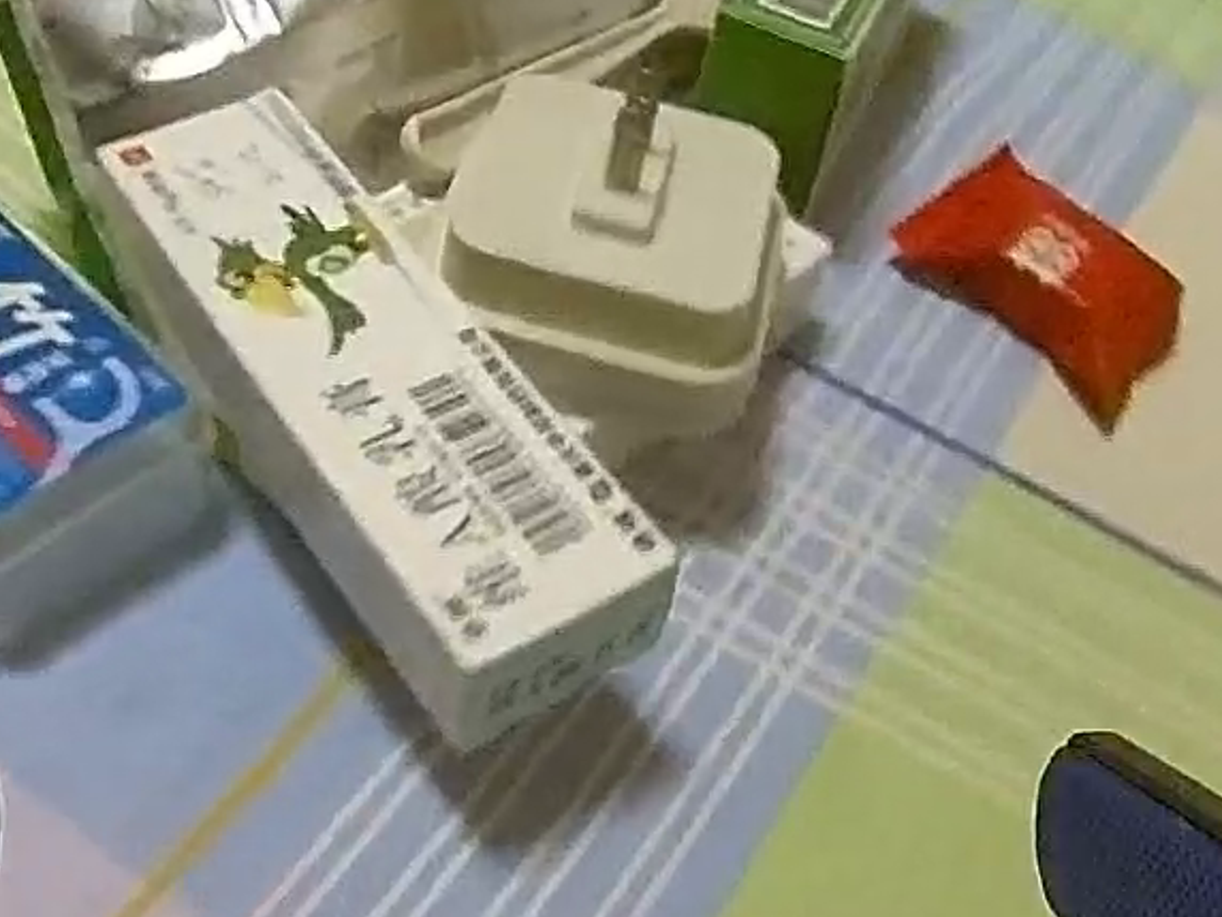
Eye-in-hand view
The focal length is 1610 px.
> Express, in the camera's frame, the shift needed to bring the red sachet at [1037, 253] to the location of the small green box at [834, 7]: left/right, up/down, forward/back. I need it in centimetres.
left 4.7 centimeters, up 5.2 centimeters, back 0.6 centimeters
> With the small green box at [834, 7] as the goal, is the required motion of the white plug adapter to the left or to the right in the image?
right
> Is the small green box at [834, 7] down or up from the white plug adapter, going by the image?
up
